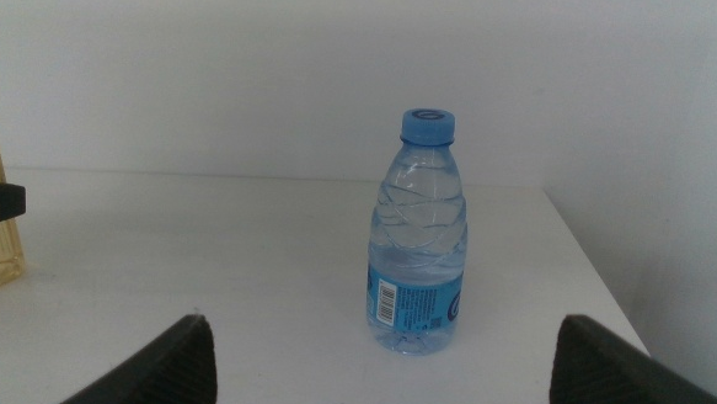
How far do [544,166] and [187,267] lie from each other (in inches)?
15.75

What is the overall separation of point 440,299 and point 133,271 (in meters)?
0.259

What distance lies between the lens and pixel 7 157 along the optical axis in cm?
63.5

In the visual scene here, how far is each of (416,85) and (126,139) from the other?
328 millimetres

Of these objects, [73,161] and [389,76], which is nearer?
[389,76]

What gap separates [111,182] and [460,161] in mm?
392

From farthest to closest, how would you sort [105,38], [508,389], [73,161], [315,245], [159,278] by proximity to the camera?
[73,161]
[105,38]
[315,245]
[159,278]
[508,389]

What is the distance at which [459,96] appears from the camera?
1.956 feet

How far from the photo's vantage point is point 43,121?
61.5 cm

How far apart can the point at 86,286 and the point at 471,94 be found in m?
0.412

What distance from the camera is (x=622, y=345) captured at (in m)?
0.101

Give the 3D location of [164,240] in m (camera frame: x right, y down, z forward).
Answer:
(-0.179, 0.036, 0.508)

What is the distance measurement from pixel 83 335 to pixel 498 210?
1.346 feet

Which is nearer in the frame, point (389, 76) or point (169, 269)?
point (169, 269)

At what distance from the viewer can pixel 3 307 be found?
40.9cm

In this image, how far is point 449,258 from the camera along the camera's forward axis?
0.355 metres

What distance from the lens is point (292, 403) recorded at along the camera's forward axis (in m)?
0.336

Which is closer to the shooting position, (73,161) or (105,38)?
(105,38)

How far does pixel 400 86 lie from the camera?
1.943ft

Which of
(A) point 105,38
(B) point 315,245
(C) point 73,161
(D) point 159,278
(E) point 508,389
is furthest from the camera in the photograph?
(C) point 73,161

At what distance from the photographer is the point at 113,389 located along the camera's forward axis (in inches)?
3.29

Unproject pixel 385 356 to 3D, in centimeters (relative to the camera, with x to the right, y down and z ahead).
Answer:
(1.8, 10.5, 37.8)

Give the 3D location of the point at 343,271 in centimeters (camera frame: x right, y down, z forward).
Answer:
(-1.3, 5.9, 47.2)
